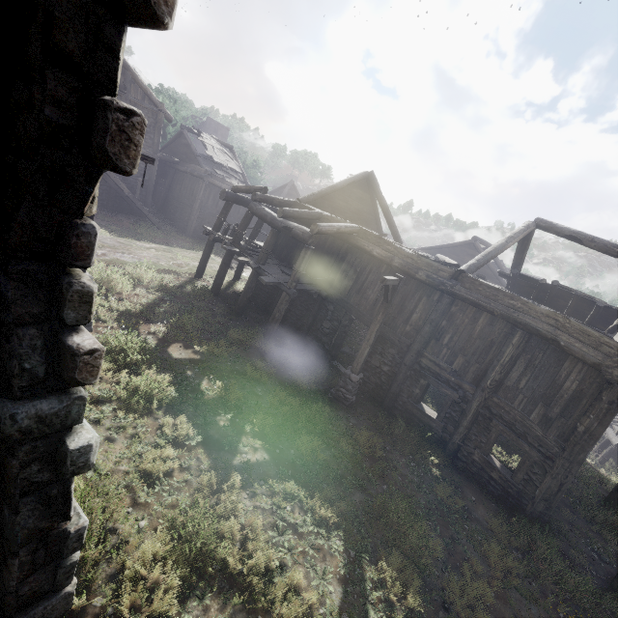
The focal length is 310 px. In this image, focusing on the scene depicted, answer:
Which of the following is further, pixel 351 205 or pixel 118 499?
pixel 351 205

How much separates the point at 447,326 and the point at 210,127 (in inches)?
1928

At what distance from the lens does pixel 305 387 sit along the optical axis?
10625 millimetres

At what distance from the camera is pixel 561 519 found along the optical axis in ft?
30.4

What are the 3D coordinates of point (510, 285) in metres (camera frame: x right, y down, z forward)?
(10.44, -1.23, 16.02)

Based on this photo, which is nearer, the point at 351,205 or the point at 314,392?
the point at 314,392

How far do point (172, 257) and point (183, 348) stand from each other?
9.92 metres

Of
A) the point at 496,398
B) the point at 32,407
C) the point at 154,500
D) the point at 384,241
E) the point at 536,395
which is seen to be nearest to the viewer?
the point at 32,407

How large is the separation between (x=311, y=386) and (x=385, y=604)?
6.23 meters

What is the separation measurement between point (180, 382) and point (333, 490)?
16.2ft

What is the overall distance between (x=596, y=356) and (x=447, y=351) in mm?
3653

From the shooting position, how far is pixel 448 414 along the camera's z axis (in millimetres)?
10156

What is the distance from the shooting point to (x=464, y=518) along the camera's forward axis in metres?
7.84

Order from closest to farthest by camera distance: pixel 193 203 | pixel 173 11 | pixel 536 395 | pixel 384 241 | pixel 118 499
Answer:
pixel 173 11 → pixel 118 499 → pixel 536 395 → pixel 384 241 → pixel 193 203

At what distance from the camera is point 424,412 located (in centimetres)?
1060

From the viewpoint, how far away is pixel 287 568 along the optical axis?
528 centimetres

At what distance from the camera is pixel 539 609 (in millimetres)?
6281

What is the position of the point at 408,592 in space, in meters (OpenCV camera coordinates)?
(1.75, 4.98, 5.43)

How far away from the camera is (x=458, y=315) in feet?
33.6

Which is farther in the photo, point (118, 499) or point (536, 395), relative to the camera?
point (536, 395)

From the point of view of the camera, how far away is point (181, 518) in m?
5.14

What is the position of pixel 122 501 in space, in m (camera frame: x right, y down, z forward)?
(-3.13, 3.22, 5.17)

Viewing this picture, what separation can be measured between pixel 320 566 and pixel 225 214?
15.2 m
